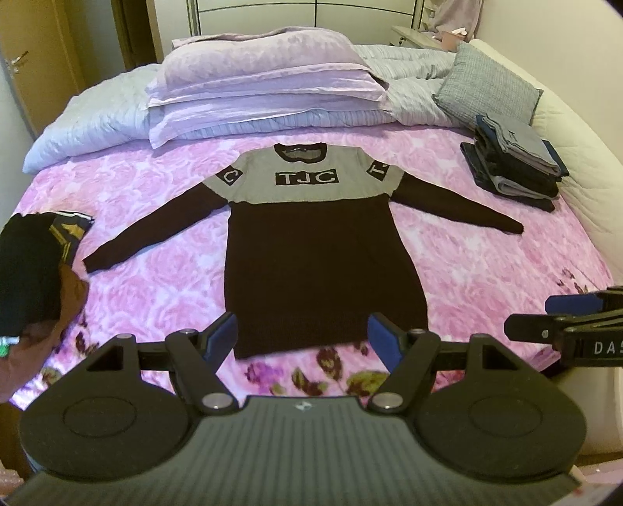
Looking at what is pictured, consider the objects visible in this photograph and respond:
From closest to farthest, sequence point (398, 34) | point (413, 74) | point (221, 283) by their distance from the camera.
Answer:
point (221, 283) < point (413, 74) < point (398, 34)

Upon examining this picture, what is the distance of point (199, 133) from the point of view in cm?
80.6

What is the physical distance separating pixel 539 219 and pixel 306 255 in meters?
0.739

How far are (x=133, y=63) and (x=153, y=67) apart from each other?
2.161 m

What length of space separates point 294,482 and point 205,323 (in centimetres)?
49.5

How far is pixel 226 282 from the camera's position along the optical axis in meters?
0.536

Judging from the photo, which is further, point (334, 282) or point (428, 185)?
point (428, 185)

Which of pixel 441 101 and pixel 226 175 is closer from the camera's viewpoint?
pixel 226 175

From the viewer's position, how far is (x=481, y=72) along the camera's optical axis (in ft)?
2.545

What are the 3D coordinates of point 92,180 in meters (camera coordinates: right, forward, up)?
(-0.673, 0.732, 0.225)

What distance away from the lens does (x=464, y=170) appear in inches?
31.10

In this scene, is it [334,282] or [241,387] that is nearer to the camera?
[241,387]

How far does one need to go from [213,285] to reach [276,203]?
0.249 meters

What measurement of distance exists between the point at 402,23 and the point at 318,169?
6.529ft

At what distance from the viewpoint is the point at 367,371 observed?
17.65 inches

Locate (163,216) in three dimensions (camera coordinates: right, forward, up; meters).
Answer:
(-0.340, 0.648, 0.082)

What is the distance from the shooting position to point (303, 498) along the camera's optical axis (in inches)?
1.37

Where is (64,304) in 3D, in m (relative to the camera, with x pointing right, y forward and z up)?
(-0.512, 0.460, -0.115)

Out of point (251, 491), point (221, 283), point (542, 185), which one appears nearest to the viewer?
point (251, 491)

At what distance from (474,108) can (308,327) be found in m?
0.925

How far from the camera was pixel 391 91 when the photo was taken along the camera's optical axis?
2.769ft

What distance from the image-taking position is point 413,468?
39mm

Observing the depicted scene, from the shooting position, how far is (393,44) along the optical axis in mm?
1675
